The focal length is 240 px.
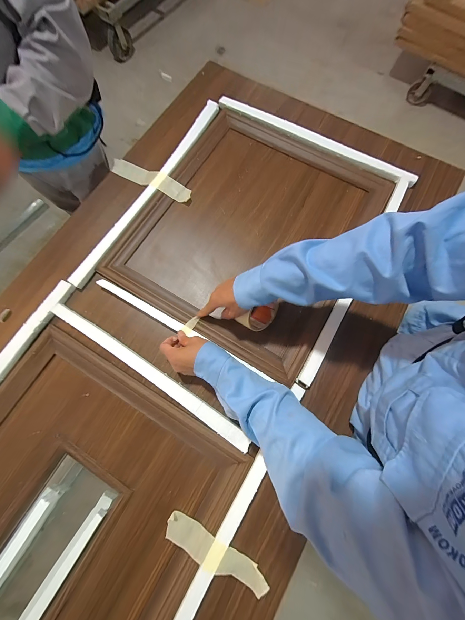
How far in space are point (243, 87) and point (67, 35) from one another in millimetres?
476

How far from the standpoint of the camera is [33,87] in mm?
474

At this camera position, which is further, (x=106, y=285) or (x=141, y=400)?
(x=106, y=285)

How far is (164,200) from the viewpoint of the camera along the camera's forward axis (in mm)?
621

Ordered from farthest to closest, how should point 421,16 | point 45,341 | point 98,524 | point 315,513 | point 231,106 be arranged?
1. point 421,16
2. point 231,106
3. point 45,341
4. point 98,524
5. point 315,513

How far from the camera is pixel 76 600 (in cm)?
41.8

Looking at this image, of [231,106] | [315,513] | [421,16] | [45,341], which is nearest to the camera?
[315,513]

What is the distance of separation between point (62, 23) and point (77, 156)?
0.313m

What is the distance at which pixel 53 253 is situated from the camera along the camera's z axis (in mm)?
601

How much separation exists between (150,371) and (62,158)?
68.2 centimetres

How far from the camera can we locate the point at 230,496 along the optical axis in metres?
0.449

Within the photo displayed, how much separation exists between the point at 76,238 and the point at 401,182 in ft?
2.819

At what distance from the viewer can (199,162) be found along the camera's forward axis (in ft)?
2.130

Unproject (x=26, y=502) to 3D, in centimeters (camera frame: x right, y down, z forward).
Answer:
(-39.5, 37.0, 46.0)

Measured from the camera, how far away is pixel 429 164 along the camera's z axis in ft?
2.148

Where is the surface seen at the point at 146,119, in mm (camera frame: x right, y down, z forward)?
(-705, -1563, 1961)

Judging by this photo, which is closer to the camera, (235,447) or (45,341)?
(235,447)

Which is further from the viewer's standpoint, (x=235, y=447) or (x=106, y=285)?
(x=106, y=285)

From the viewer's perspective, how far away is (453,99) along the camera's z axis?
1.657 metres

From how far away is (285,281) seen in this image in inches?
14.69

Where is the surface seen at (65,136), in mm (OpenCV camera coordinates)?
(-459, -479, 660)

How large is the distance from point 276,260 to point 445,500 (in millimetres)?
317

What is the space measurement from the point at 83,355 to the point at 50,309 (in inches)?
5.07
